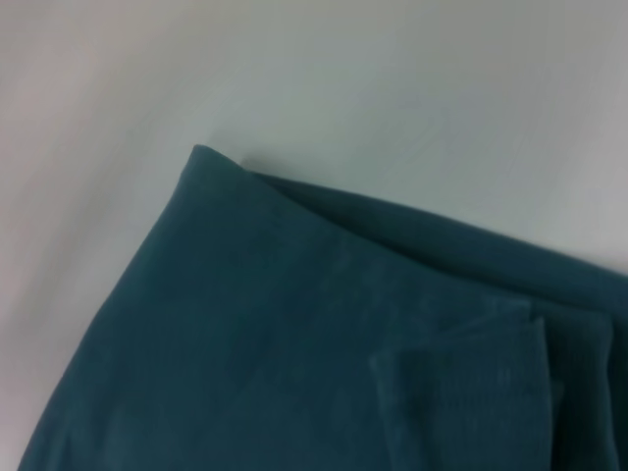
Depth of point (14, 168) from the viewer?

It's about 43.5 centimetres away.

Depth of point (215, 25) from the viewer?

It's about 39.2 centimetres away.

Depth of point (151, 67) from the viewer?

It's about 40.6 centimetres away.

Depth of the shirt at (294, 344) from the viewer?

It's about 26.2 centimetres away.

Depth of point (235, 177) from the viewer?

It's about 31.0 centimetres away.

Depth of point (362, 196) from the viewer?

It's about 29.4 centimetres away.

